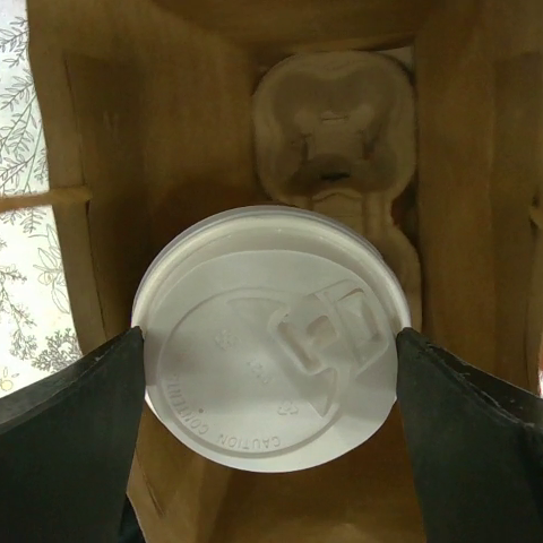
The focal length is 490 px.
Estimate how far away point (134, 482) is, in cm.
16.2
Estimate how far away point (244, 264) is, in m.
0.139
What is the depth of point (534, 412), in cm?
8.1
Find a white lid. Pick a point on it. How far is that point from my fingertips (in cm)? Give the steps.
Where the fingertips would meet: pixel (270, 337), depth ≈ 14.9 cm
White lid: pixel (269, 313), depth ≈ 14.4 cm
Forward = object depth − fingertip depth = 14.4 − 14.9 = -0.5 cm
Right of the fingertips ≈ 0.0 cm
Down from the fingertips ≈ -0.8 cm
Straight-line distance = √(forward² + right² + down²) = √((-0.5)² + 0.0² + (-0.8)²) = 0.9 cm
